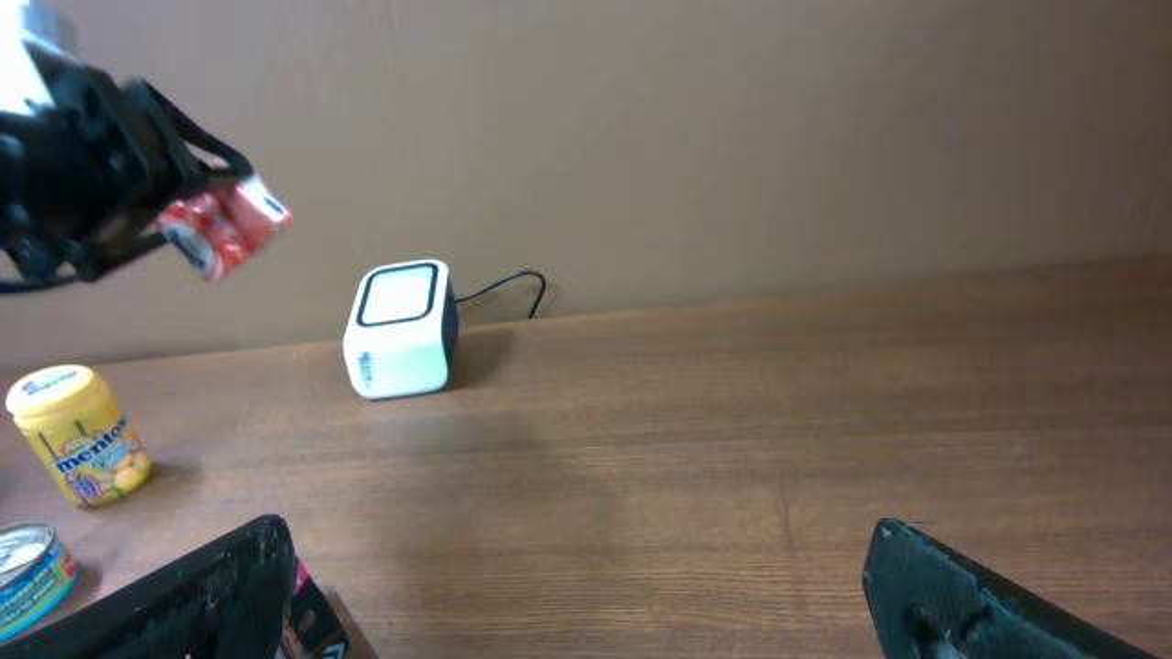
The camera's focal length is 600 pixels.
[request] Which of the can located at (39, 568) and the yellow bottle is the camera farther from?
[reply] The yellow bottle.
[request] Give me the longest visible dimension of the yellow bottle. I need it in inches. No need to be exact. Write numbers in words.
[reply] Four inches.
